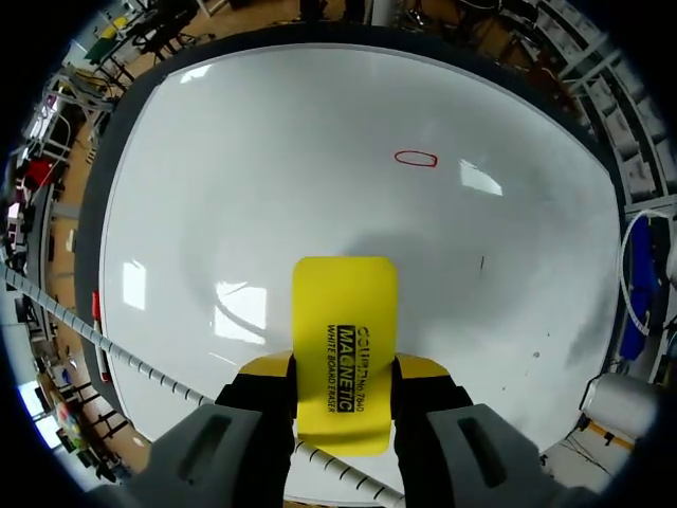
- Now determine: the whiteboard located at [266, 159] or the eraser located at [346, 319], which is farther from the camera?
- The whiteboard.
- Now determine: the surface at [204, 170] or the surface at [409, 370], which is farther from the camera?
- The surface at [204, 170].
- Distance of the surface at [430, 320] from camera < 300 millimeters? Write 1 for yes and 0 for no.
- 1
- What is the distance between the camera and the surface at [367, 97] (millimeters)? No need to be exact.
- 171 millimeters.
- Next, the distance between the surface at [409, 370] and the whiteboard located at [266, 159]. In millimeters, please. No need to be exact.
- 184 millimeters.
